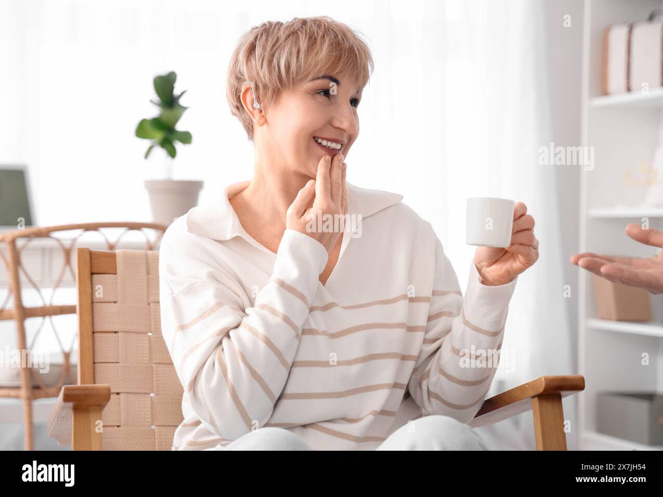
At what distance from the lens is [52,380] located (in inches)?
83.2

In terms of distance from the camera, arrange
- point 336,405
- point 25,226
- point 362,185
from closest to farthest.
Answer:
point 336,405 < point 25,226 < point 362,185

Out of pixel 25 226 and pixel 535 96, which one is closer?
pixel 25 226

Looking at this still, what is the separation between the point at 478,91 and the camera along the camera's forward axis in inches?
118

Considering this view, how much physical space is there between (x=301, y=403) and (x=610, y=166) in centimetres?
203

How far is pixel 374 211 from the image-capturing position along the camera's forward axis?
4.64 ft

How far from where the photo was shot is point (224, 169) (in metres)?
2.81

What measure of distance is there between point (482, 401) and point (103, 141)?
191 centimetres

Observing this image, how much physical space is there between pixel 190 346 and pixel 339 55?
1.93 ft

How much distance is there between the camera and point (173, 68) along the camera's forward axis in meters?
2.73

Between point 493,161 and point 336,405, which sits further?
point 493,161

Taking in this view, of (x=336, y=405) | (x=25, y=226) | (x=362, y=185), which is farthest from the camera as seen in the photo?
(x=362, y=185)

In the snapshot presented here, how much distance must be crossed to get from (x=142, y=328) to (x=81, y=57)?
159 cm

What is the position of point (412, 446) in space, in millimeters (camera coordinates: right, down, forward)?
(115, 283, 1004)

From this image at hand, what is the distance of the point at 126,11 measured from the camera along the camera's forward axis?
8.84 feet

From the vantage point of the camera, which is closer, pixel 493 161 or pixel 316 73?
pixel 316 73

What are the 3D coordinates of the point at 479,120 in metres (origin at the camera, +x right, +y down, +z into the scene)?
(0.63, -0.55, 3.01)

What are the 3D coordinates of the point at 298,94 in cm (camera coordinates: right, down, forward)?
(-6, -29, 130)

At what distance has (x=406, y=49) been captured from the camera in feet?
9.69

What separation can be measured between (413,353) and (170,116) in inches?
57.4

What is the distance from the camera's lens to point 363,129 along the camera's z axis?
2.88 m

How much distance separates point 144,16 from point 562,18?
1.79m

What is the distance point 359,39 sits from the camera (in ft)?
4.36
